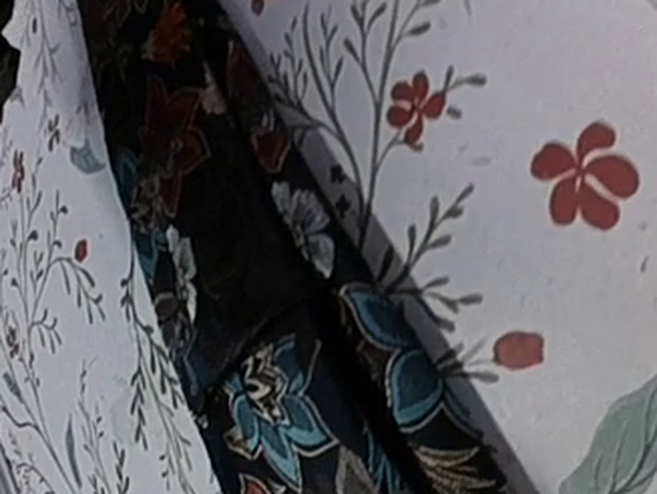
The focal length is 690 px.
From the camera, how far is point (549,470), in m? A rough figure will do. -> 0.10 m.
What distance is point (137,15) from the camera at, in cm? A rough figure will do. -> 18 cm.
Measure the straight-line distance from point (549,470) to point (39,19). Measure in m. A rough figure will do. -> 0.27 m.
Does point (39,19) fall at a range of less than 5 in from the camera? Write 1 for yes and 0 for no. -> 0
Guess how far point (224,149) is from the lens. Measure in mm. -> 148 mm.
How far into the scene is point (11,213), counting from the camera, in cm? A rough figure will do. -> 29 cm.
